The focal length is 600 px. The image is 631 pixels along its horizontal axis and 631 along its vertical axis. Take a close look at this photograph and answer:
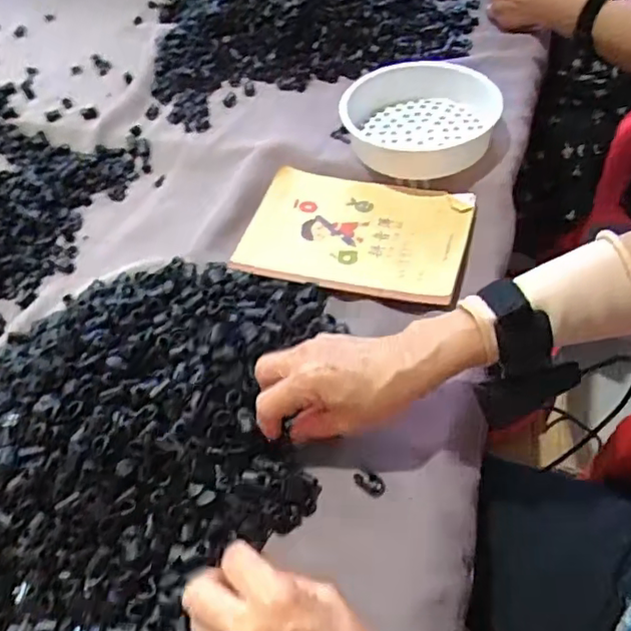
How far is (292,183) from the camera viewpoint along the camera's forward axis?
0.63 meters

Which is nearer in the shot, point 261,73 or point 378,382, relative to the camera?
point 378,382

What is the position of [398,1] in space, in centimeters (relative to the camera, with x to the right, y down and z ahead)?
(11.5, -43.8, 81.6)

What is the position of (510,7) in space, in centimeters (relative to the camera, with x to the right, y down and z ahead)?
(26.1, -41.3, 77.9)

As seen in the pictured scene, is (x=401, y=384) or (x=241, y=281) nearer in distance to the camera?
(x=401, y=384)

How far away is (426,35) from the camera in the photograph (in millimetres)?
784

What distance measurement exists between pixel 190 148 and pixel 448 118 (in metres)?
0.30

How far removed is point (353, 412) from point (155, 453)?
13.6 centimetres

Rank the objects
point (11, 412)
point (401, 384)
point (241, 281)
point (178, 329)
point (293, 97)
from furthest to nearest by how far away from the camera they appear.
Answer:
point (293, 97), point (241, 281), point (178, 329), point (11, 412), point (401, 384)

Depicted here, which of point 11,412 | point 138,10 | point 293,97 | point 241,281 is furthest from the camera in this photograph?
point 138,10

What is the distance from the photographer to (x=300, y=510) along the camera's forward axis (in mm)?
428

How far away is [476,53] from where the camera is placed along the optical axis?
2.514 feet

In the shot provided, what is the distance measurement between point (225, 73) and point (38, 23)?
0.39 meters

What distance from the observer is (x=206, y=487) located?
0.42 m

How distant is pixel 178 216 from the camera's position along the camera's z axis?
2.115 ft

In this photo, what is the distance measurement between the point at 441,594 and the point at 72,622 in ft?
0.75

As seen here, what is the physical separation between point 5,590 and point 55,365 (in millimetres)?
152

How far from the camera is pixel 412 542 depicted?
410 mm

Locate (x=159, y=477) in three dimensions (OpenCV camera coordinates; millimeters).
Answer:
(-105, 109, 423)

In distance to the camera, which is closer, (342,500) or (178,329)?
(342,500)

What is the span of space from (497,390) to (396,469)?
0.09 metres

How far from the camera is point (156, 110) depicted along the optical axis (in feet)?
2.44

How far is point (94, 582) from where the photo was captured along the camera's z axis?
0.39 metres
